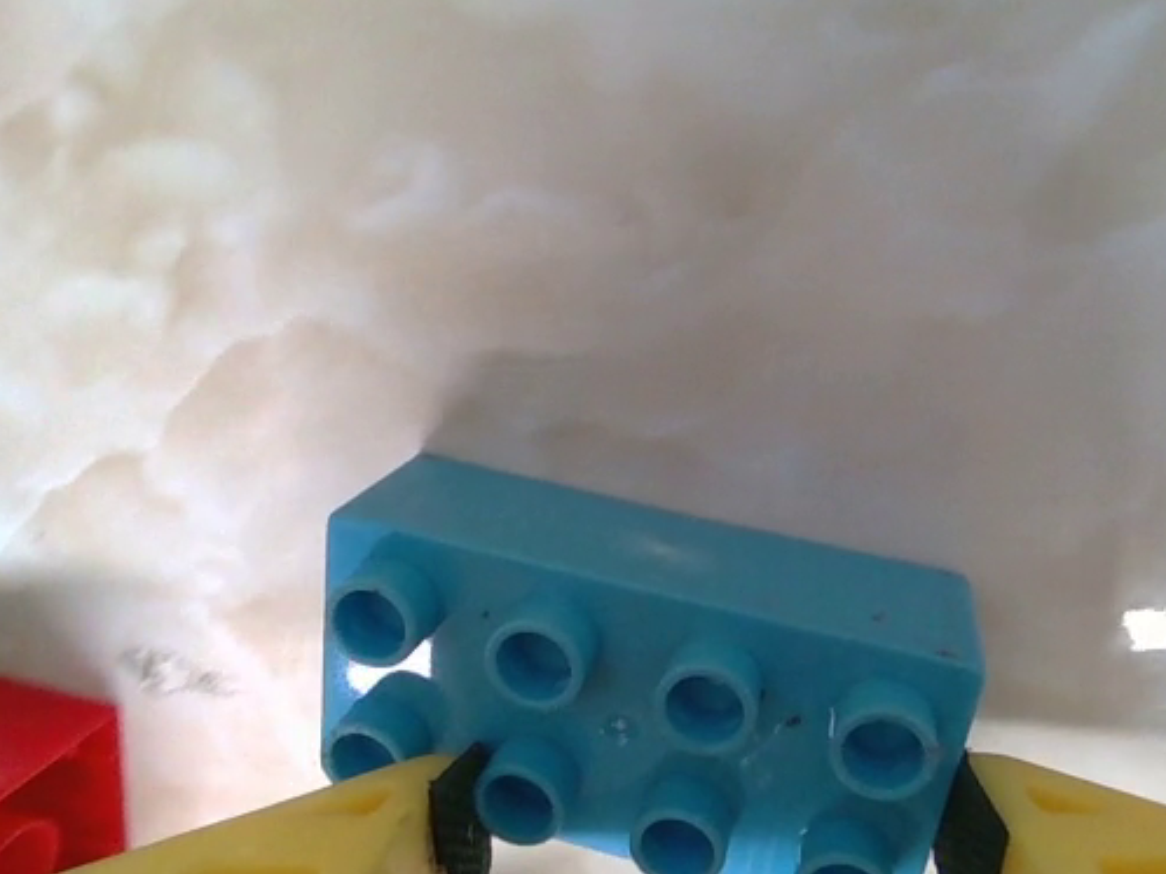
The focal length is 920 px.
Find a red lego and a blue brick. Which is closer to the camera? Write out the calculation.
Red lego: at (36, 748), depth ≈ 11.6 cm
Blue brick: at (708, 701), depth ≈ 8.8 cm
Depths: 8.8 < 11.6
Closer to the camera: blue brick
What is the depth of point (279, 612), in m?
0.117
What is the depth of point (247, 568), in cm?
11.5
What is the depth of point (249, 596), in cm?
11.7
